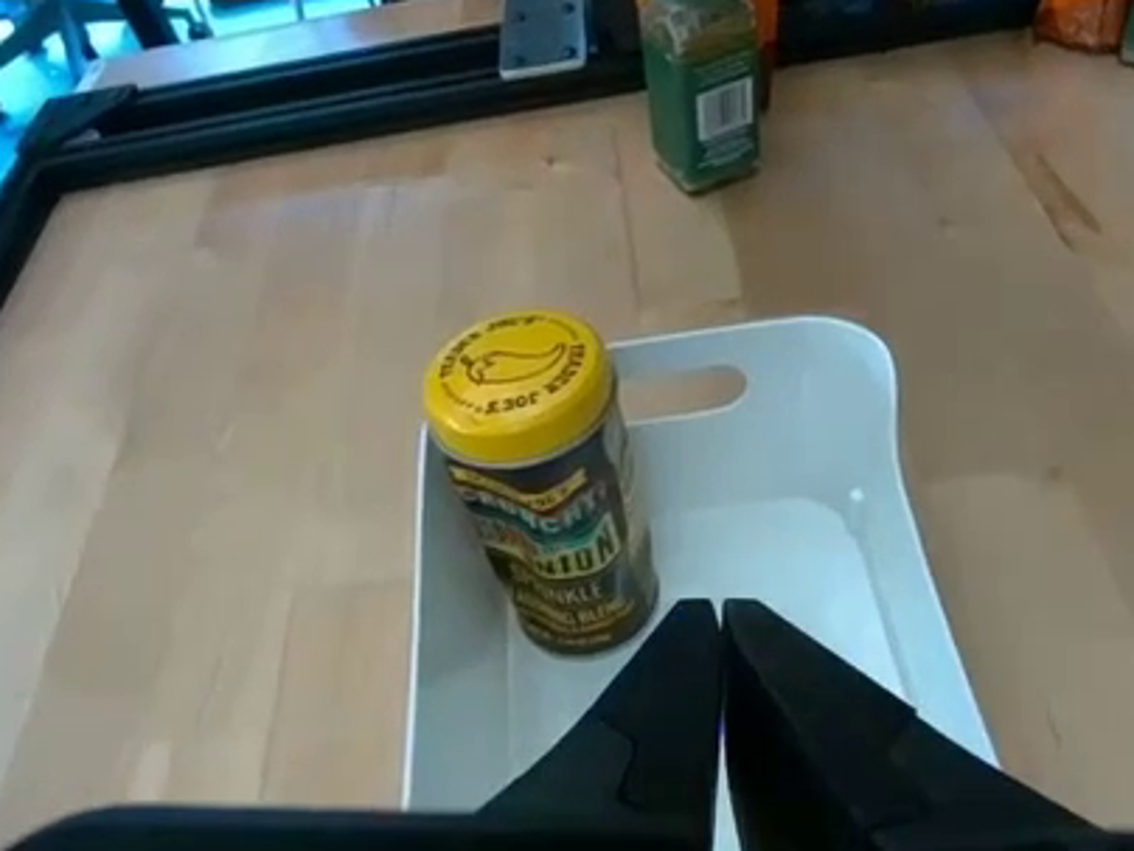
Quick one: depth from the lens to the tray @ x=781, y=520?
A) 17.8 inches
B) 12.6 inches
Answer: B)
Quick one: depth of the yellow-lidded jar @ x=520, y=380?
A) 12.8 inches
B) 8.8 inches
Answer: B)
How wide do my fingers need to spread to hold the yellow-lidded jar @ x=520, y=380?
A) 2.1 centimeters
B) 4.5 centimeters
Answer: B)
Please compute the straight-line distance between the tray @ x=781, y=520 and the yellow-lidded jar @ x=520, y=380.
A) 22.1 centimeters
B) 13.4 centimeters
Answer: B)
